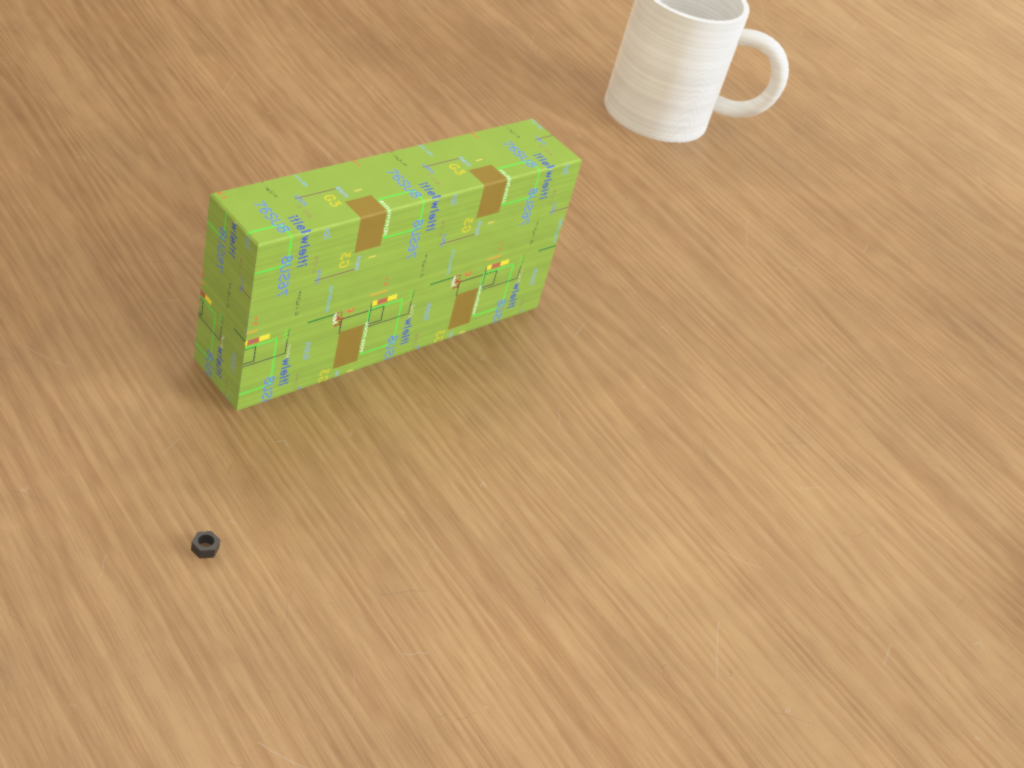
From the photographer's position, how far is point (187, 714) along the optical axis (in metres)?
0.475

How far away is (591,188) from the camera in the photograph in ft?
2.589

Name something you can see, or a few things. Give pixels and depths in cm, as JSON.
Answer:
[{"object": "mug", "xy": [685, 67], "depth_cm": 81.5}]

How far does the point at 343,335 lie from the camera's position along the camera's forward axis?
60.3 cm

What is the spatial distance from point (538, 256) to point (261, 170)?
0.169m

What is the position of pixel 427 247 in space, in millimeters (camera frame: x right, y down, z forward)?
(-37, -60, 601)

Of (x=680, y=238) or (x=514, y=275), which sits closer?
(x=514, y=275)

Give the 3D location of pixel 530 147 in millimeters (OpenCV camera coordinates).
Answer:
(9, -110, 631)

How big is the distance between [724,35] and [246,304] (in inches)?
15.25

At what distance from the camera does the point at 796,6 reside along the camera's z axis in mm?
1051

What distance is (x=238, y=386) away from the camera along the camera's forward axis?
581mm

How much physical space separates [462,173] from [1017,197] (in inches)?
18.39

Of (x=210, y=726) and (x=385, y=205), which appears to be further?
(x=385, y=205)

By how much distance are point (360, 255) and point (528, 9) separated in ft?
1.404

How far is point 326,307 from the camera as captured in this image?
1.912 feet

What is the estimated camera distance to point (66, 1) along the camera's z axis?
811 mm

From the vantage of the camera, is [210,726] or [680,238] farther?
[680,238]

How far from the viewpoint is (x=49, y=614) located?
19.39 inches
